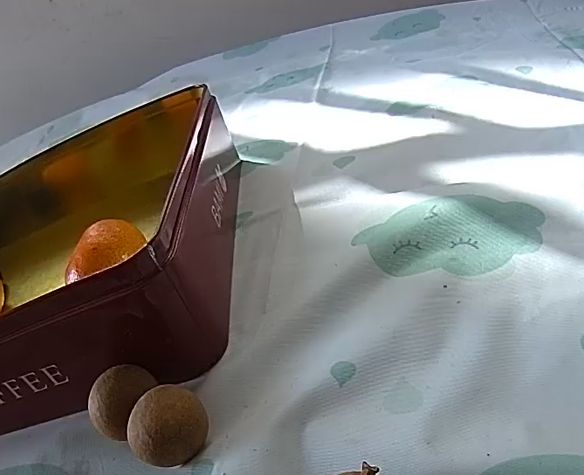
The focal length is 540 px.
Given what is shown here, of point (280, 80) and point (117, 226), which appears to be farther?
point (280, 80)

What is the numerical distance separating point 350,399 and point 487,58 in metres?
0.289

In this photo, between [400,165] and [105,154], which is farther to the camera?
[105,154]

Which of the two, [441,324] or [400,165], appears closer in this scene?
[441,324]

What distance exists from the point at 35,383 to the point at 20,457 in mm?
31

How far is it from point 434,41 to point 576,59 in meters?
0.122

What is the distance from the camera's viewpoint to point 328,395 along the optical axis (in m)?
0.152

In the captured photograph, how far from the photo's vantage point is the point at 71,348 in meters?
0.169

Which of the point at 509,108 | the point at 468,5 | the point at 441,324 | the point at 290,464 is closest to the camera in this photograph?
the point at 290,464

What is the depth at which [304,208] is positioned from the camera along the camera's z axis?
0.244 metres

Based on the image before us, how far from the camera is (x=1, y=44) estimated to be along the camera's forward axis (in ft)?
2.275

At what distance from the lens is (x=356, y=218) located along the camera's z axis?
224 millimetres

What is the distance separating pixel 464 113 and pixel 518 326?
162 mm

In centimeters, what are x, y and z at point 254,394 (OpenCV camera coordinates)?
(-1.2, 4.8, 16.2)

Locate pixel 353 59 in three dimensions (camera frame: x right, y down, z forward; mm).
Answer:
(45, -144, 413)

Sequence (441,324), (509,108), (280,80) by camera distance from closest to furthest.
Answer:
(441,324)
(509,108)
(280,80)

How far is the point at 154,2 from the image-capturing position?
25.14 inches

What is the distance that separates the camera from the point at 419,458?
0.414 feet

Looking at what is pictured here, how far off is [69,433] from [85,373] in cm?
2.6

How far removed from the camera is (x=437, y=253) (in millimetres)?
190

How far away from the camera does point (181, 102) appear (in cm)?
30.1

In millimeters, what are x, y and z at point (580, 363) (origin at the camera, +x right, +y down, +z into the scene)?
(82, 33, 133)

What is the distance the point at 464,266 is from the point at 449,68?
0.214 metres
